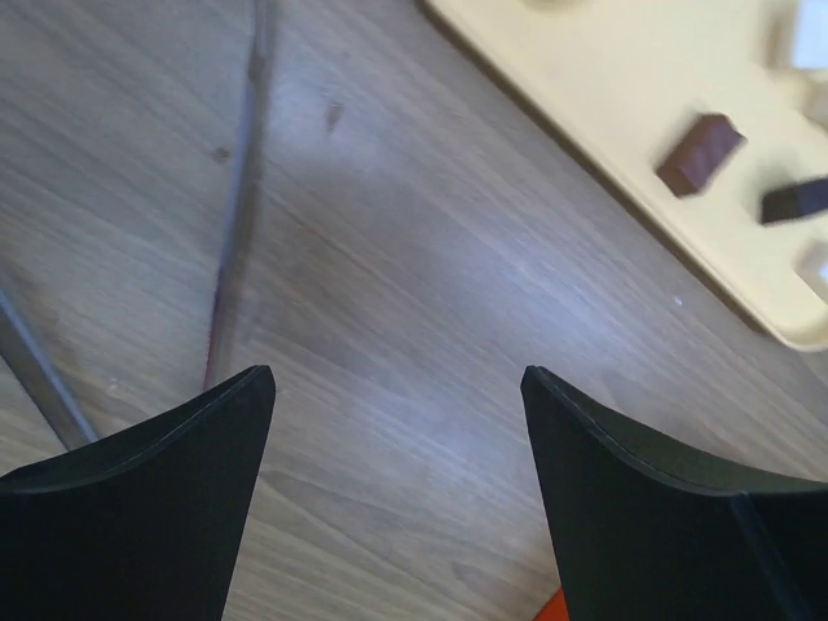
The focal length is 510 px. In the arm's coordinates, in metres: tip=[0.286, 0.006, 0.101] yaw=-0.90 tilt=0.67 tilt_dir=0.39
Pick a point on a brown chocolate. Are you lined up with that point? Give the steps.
Brown chocolate: at (688, 168)
Spot straight below the gripper: (361, 312)
Offset right in the picture ≈ 0.147 m
Offset up in the picture ≈ 0.065 m
Picture right, in the arm's axes = (cos(yaw), sin(yaw)) = (cos(-0.90), sin(-0.90)) = (0.622, -0.783)
Picture up, in the arm's axes = (-sin(yaw), cos(yaw)) = (0.783, 0.622)
Move = offset right × picture right + offset up × picture up = 0.147 × (0.622, -0.783) + 0.065 × (0.783, 0.622) = (0.142, -0.075) m
New position = tip + move = (0.286, 0.006) + (0.142, -0.075) = (0.428, -0.069) m
Distance to move = √(0.142² + (-0.075)²) = 0.161 m
Lined up (within 0.02 m)? 0.161 ≥ 0.02, so no
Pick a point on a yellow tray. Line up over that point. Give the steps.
Yellow tray: at (622, 71)
Spot straight below the gripper: (361, 312)
Offset right in the picture ≈ 0.120 m
Offset up in the picture ≈ 0.108 m
Picture right, in the arm's axes = (cos(yaw), sin(yaw)) = (cos(-0.90), sin(-0.90)) = (0.622, -0.783)
Picture up, in the arm's axes = (-sin(yaw), cos(yaw)) = (0.783, 0.622)
Move = offset right × picture right + offset up × picture up = 0.120 × (0.622, -0.783) + 0.108 × (0.783, 0.622) = (0.159, -0.027) m
New position = tip + move = (0.286, 0.006) + (0.159, -0.027) = (0.445, -0.021) m
Distance to move = √(0.159² + (-0.027)²) = 0.161 m
Lined up already (within 0.02 m)? 0.161 ≥ 0.02, so no
